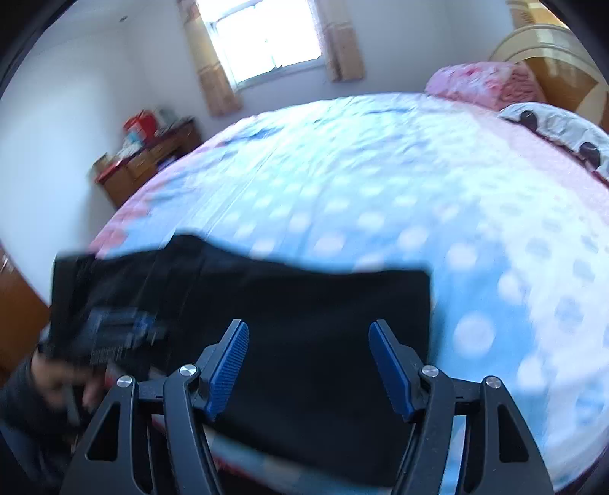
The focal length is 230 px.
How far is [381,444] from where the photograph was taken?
101mm

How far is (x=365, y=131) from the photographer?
0.51m

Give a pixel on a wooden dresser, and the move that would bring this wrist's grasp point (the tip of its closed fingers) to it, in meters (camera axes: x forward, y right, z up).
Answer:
(147, 160), offset (1.457, -1.424, 0.948)

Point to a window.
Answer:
(266, 39)

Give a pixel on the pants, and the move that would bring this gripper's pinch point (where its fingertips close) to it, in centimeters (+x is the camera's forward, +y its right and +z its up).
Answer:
(304, 327), offset (4.8, -0.3, -1.4)

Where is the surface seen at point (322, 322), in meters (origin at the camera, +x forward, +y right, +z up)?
(0.174, 0.012, -0.046)

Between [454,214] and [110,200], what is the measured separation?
2.60 m

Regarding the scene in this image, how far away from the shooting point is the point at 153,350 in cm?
19.4

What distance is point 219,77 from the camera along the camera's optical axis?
167.6cm

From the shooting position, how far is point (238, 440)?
0.13 m

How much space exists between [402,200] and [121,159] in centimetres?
218.5

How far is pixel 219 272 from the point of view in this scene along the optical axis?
249 mm

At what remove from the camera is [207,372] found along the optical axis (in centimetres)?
7.4

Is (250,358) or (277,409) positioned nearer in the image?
(277,409)

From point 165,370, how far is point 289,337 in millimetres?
130

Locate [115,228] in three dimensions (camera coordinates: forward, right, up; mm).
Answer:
(517, -570, 100)

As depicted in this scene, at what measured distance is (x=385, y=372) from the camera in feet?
0.28

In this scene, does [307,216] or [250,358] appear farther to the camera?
[307,216]

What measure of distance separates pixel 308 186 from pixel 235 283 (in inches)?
8.04

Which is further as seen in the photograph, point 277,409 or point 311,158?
point 311,158
